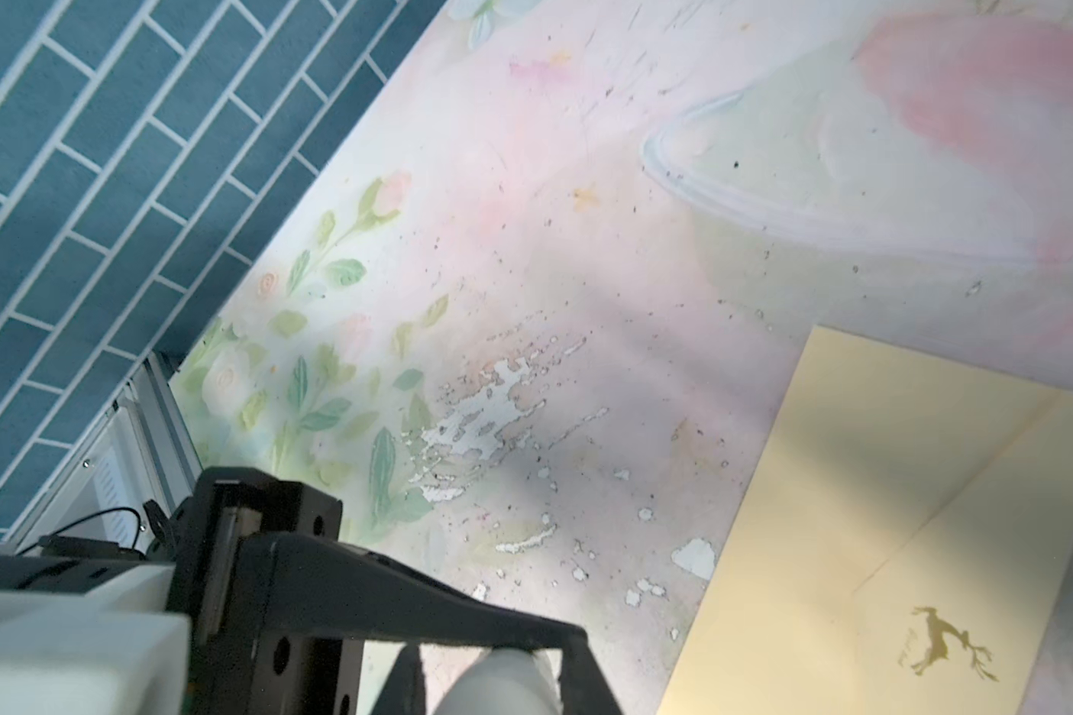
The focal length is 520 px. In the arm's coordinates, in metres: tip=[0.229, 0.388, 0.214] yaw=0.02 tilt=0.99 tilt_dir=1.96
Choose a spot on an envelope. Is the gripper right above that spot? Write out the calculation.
Envelope: pixel (853, 570)
Spot straight below the gripper: (482, 670)
Offset right in the image ≈ 0.079 m
Offset up in the image ≈ 0.026 m
Image right, in the arm's axes = (cos(yaw), sin(yaw)) = (cos(0.02), sin(0.02)) = (1.000, 0.020)
Image up, in the arm's axes = (-sin(yaw), cos(yaw)) = (-0.020, 1.000)
Move = offset right * image right + offset up * image up = 0.079 * (1.000, 0.020) + 0.026 * (-0.020, 1.000) = (0.078, 0.028) m
Goal = tip + move = (0.229, 0.388) + (0.078, 0.028) = (0.307, 0.416) m
Length of the move = sqrt(0.078^2 + 0.028^2) = 0.083 m
Lined up (within 0.02 m)? 0.083 >= 0.02, so no
